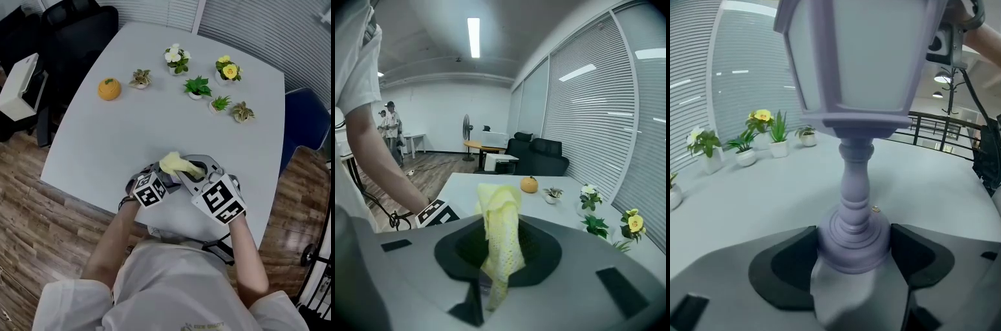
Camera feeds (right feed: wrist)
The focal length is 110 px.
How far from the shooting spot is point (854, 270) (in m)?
0.077

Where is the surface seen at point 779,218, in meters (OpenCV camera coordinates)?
(-0.073, 0.067, 0.133)

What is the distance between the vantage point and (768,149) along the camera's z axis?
0.438 m

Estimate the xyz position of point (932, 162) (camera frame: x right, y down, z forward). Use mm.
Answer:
(282, -13, 254)

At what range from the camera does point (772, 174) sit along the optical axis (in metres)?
0.240

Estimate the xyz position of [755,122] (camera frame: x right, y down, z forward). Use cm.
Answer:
(-30.0, -15.8, 37.4)

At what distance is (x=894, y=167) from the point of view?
0.783 feet

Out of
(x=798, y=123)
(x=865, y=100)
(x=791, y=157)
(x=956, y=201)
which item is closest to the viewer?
(x=865, y=100)

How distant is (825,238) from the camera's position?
8.0cm

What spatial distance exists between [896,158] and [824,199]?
0.235 m

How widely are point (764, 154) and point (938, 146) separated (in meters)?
3.195

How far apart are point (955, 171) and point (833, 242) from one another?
0.336m

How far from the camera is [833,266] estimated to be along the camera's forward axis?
72 millimetres

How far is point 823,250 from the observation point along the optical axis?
7.9 centimetres

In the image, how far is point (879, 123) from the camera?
0.039 metres

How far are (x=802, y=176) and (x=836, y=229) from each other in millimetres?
160

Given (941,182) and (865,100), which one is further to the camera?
(941,182)

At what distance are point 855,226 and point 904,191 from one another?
0.132 metres

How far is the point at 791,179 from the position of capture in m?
0.216

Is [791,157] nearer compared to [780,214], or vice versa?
[780,214]

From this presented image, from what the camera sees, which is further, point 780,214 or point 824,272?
point 780,214

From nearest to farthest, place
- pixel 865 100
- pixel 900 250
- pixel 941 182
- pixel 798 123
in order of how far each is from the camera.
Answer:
pixel 865 100 → pixel 900 250 → pixel 941 182 → pixel 798 123

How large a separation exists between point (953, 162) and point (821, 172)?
410 millimetres
